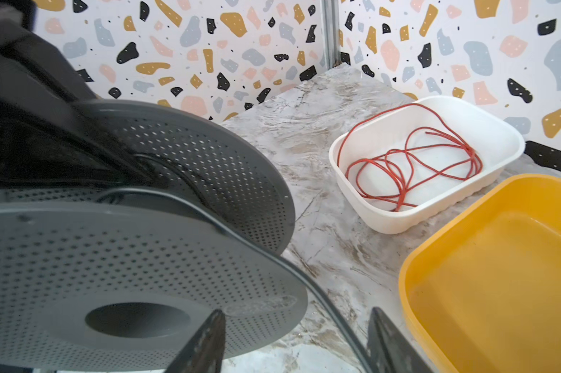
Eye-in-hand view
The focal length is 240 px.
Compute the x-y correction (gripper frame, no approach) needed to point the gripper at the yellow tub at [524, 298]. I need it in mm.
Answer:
Right: 248 mm, then down: 135 mm.
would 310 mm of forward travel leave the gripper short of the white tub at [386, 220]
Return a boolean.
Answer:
False
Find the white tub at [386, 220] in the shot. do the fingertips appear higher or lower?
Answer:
Lower.
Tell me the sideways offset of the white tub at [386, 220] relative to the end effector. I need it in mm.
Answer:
Right: 112 mm.
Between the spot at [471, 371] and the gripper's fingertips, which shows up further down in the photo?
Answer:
The spot at [471, 371].
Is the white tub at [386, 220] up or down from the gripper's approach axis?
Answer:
Down.
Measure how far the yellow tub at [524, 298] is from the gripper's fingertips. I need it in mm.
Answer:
306 mm.
